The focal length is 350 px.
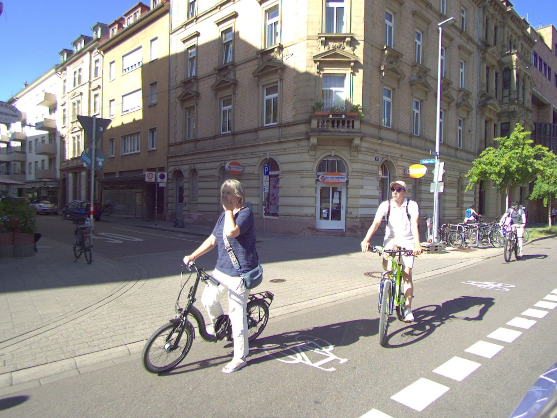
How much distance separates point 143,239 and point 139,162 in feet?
45.8

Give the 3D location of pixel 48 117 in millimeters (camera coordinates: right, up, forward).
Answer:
(-25585, 9724, 37937)

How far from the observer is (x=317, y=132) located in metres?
15.2

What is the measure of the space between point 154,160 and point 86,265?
705 inches

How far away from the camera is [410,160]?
743 inches

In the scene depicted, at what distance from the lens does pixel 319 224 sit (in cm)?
1663

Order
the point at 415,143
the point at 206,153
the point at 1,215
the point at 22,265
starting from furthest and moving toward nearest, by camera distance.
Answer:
1. the point at 206,153
2. the point at 415,143
3. the point at 1,215
4. the point at 22,265

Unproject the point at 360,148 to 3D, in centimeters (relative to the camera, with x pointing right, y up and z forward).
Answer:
(384, 271, 1614)

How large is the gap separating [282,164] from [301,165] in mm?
1198

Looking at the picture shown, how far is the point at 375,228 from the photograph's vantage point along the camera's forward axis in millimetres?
4341

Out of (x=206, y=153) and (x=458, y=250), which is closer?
(x=458, y=250)

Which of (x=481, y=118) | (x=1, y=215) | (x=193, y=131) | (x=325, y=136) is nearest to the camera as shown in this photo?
(x=1, y=215)

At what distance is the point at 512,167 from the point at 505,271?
1327 centimetres

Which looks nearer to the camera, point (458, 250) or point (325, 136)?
point (458, 250)

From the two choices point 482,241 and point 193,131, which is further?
point 193,131

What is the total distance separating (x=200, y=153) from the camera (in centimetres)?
2141

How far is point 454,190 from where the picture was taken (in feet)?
73.7

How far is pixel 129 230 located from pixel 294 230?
870 centimetres

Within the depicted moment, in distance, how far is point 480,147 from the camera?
25172 millimetres

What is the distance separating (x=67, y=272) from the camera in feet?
24.1

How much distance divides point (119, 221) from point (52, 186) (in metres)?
27.6

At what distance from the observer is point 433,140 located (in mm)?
20520

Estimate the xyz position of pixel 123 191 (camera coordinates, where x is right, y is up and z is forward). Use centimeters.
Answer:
(-1271, 142, 2811)
